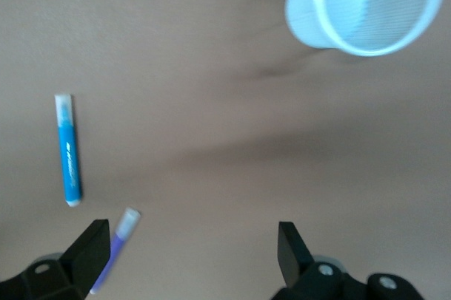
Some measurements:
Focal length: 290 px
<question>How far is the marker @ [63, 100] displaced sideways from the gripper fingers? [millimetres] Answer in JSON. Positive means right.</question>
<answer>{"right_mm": -156}</answer>
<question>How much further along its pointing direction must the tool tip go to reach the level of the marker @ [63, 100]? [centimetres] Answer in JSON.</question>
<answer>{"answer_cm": 16.1}</answer>
